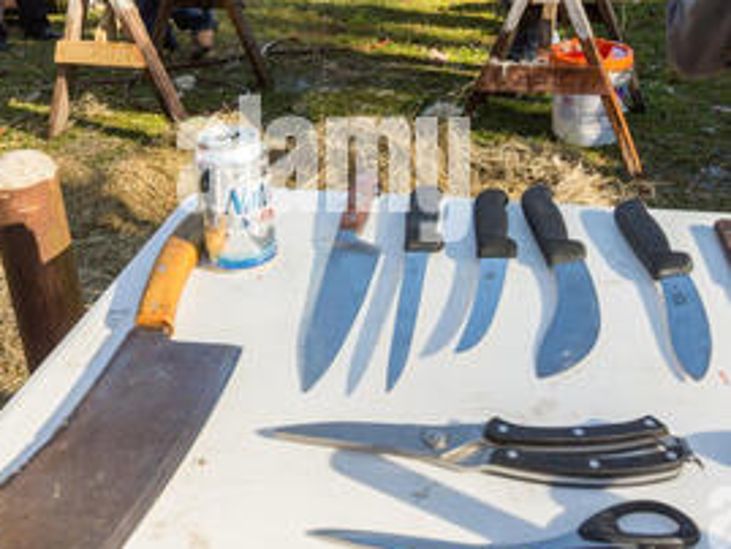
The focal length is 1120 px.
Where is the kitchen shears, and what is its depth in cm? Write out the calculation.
Position in the image: (514, 449)
Opposite edges: (270, 433), (688, 460)
Span in the image = √((688 - 270)² + (460 - 433)²) = 419 px
Actual span ≈ 26.6 cm
Depth = focal length × actual span / span in the image = 1120 × 26.6 / 419 = 71.1 cm
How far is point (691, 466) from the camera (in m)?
0.697
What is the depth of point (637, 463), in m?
0.688
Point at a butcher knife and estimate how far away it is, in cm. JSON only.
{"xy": [99, 455], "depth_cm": 71.3}
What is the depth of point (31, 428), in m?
0.753
